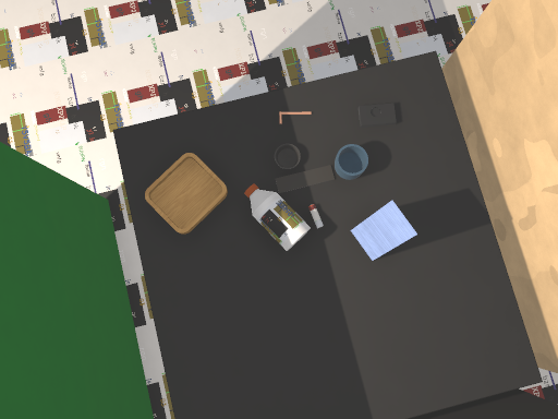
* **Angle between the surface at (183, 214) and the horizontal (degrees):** 0
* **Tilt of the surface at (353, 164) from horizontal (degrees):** 0
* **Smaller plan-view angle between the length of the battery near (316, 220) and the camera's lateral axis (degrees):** 68
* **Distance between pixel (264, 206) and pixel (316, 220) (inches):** 4.8
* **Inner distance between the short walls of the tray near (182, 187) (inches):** 4.9
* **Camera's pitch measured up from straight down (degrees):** 9
